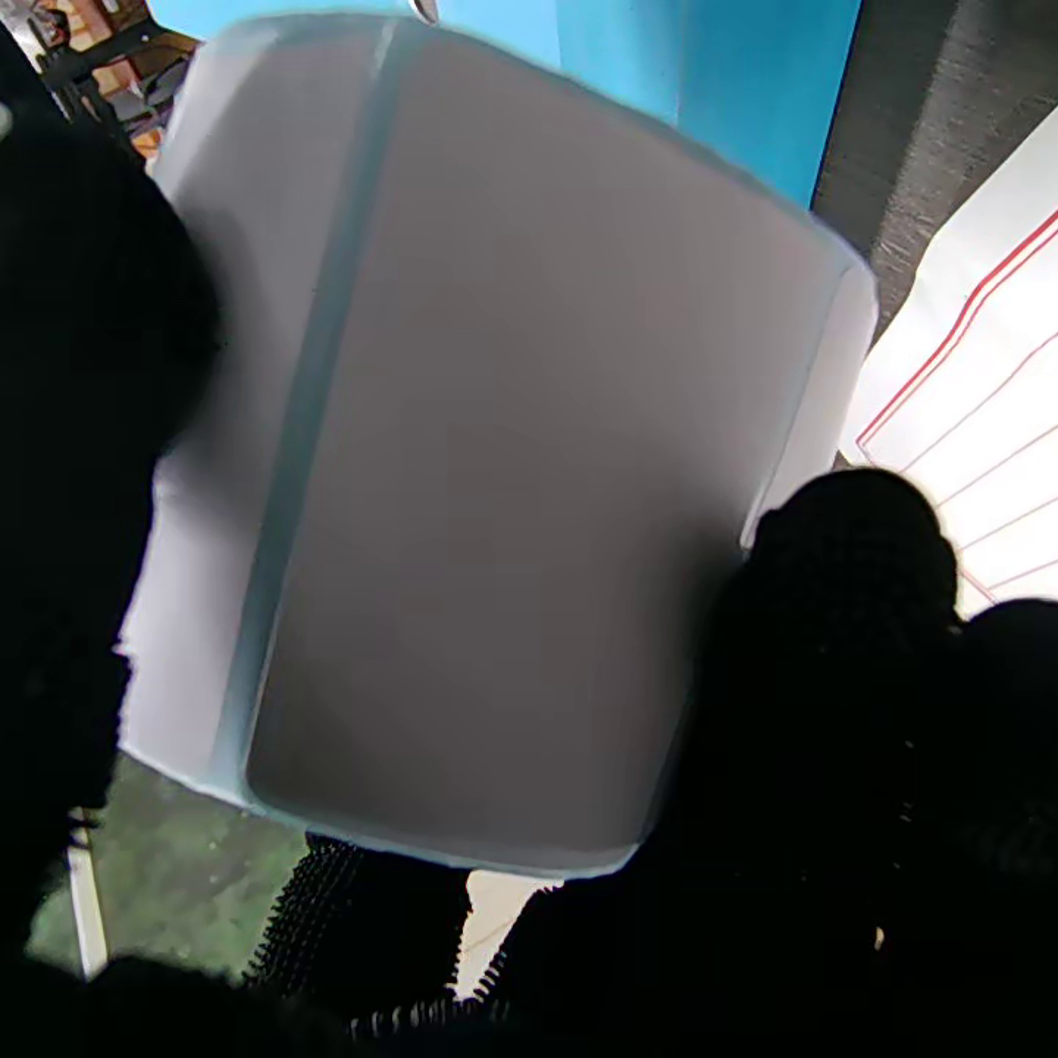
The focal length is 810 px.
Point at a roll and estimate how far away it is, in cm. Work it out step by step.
Location: (497, 443)
Endpoints: (312, 829), (572, 80)
Apparent size = sqrt((572 - 312)^2 + (829 - 80)^2) = 793 px
Physical size: about 8.3 cm
Depth = focal length * physical size / apparent size = 810 * 8.3 / 793 = 8.5 cm
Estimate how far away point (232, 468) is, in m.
0.08
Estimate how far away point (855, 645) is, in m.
0.08
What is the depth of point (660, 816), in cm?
9.4
